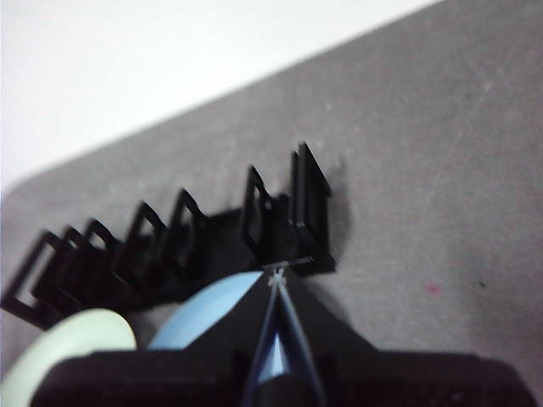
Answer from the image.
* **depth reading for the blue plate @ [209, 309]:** 40 centimeters
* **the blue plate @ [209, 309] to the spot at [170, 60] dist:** 55 centimeters
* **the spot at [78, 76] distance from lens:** 79 centimeters
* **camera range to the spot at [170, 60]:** 76 centimeters
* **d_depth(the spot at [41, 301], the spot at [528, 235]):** 14 centimeters
